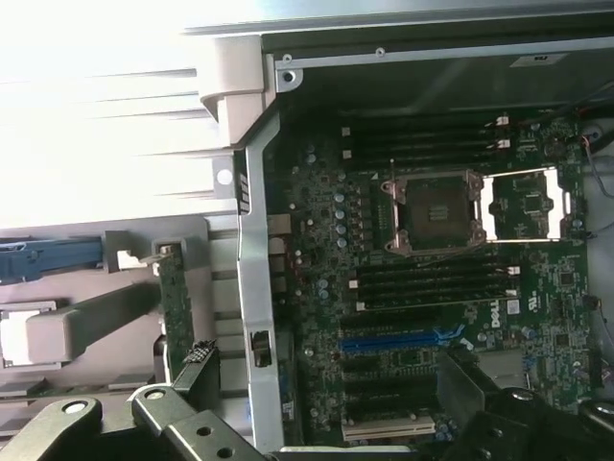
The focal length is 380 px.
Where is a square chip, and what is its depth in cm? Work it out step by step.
Location: (436, 206)
Opposite edges: (394, 216), (480, 209)
Apparent size = √((480 − 394)² + (216 − 209)²) = 86 px
Physical size ≈ 8.0 cm
Distance from the camera = focal length × physical size ÷ apparent size = 380 × 8.0 ÷ 86 = 35.3 cm
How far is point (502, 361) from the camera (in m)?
0.354
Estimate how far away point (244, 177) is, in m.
0.216
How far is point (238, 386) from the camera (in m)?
0.376
